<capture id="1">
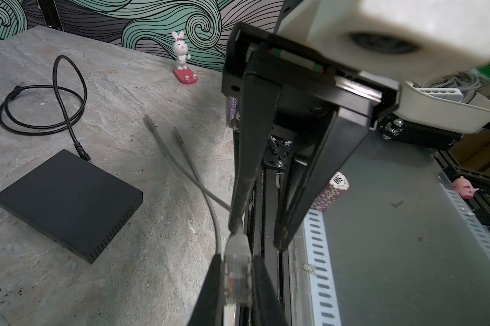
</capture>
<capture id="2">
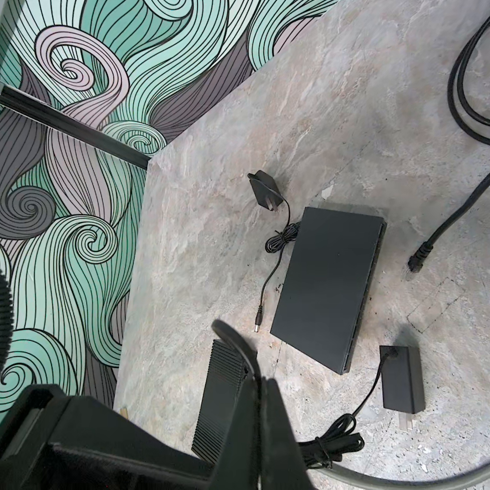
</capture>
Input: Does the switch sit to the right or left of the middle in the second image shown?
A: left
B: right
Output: B: right
